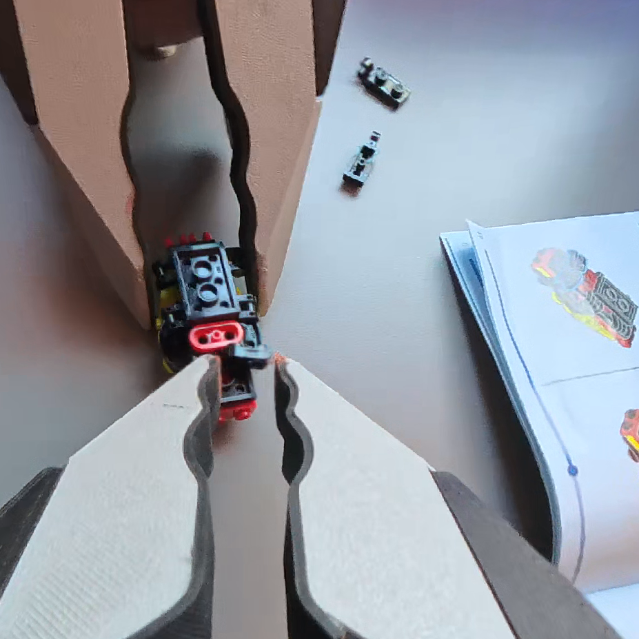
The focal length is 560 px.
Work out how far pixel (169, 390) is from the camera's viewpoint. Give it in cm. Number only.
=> 11.3
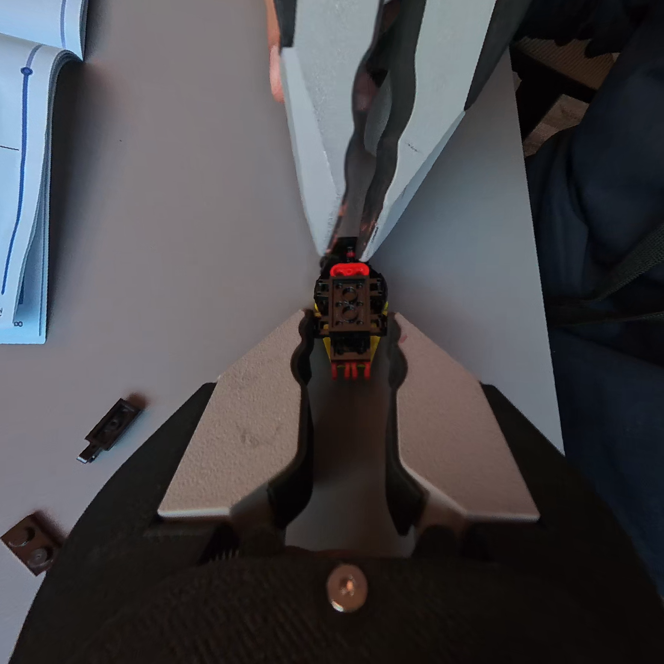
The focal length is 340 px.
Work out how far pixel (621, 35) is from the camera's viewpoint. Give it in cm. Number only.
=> 26.5
